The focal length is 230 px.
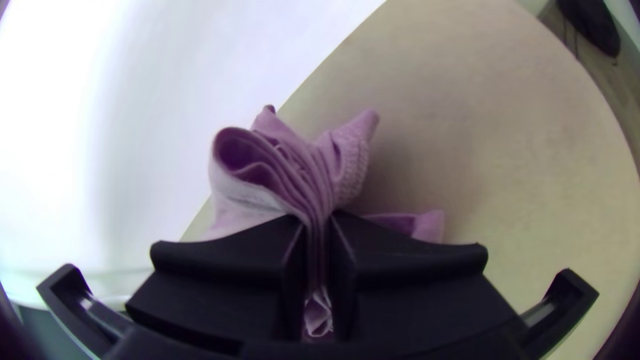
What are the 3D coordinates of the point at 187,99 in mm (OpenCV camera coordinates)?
(-156, -62, 231)

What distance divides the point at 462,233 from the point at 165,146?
33.4 cm

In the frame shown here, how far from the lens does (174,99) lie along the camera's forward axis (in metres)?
0.22

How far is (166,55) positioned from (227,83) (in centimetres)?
8.4

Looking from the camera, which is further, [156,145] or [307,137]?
[156,145]

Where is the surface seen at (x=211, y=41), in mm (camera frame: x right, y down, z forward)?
(-110, -113, 193)

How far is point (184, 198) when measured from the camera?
0.34m

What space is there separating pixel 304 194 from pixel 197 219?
0.24 metres

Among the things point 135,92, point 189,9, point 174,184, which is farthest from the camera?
point 174,184

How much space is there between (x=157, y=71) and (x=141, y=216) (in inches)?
12.89

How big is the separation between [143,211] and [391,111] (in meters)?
0.46

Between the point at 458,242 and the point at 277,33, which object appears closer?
the point at 458,242

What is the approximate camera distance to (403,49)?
0.419 feet

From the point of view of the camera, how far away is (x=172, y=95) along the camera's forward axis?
0.21 meters

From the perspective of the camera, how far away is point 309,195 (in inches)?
3.27

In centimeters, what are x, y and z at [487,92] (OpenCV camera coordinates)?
(9.1, -3.3, 9.8)

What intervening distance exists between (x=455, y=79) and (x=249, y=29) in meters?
0.20

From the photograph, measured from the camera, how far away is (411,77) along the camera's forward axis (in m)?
0.12

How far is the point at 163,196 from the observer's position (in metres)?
0.34

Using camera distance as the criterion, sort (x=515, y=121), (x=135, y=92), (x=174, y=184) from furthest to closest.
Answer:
(x=174, y=184) → (x=135, y=92) → (x=515, y=121)

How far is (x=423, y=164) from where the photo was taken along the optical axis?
0.12 metres

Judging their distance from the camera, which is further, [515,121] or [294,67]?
[294,67]

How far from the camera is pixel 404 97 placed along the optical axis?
126 millimetres
